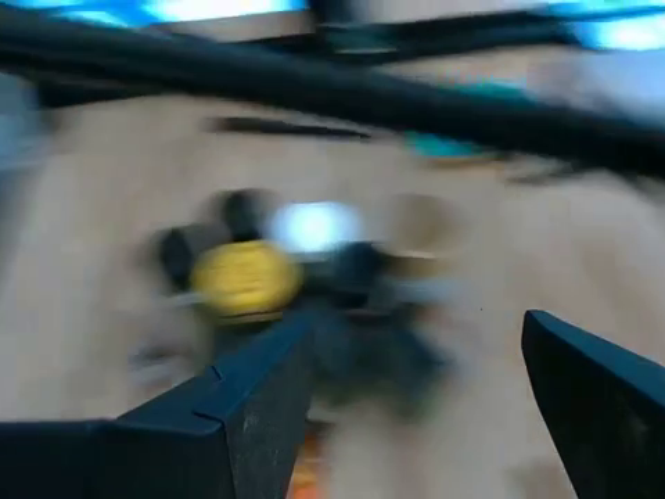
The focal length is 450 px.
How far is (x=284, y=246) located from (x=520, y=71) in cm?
46.8

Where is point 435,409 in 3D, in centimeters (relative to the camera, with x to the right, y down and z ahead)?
(7.9, 12.2, 33.5)

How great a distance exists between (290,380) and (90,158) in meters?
0.54

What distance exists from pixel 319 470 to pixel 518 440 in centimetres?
14.7

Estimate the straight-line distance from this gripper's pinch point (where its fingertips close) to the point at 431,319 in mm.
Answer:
284

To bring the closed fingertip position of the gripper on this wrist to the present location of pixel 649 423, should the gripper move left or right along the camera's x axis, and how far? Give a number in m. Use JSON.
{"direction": "right", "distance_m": 0.023}

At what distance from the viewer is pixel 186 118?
57.2 cm

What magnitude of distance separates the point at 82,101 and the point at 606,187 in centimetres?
64.6

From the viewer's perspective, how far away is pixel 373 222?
0.45 m

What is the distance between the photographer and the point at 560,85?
0.56 m

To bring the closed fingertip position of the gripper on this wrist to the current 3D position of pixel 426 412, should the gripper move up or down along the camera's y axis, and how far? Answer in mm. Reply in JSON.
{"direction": "down", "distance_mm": 105}

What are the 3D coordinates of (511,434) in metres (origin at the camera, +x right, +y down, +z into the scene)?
(0.133, 0.137, 0.319)

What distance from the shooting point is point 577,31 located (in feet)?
2.03

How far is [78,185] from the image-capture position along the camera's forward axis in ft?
1.69

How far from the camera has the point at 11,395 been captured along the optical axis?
374mm

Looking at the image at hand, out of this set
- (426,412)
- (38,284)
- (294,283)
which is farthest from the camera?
(38,284)

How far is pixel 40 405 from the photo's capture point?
1.204 feet

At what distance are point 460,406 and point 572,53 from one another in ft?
1.78

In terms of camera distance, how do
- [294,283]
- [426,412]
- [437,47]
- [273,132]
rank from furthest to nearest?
[437,47]
[273,132]
[426,412]
[294,283]

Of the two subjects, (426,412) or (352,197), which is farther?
(352,197)

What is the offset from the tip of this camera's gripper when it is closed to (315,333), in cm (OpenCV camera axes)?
(-3.2, 3.5, 18.5)

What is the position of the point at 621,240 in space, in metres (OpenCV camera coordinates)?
(0.283, -0.009, 0.411)

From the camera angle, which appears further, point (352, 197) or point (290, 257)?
point (352, 197)

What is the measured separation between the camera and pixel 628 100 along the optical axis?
53.8 centimetres

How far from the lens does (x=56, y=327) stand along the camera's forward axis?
16.05 inches

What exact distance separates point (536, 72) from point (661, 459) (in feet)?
2.09
